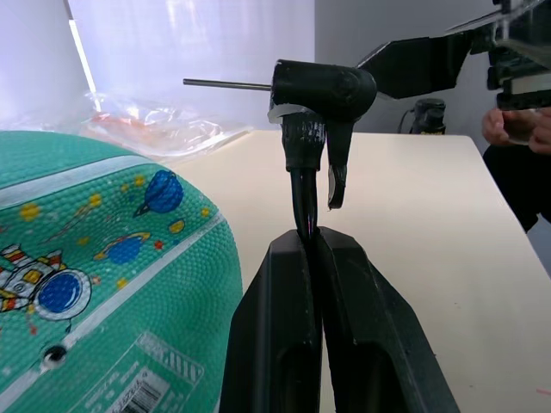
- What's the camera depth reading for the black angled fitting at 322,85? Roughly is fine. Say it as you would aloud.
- four inches
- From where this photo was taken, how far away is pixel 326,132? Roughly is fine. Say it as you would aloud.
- four inches
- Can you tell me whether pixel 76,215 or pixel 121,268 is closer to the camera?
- pixel 76,215
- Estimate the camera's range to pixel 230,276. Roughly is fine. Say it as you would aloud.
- six inches
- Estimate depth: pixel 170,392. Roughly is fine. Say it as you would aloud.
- five inches
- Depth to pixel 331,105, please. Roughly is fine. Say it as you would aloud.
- four inches
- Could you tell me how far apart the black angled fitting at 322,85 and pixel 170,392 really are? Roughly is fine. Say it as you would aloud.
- five inches
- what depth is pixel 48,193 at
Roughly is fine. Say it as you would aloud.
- four inches
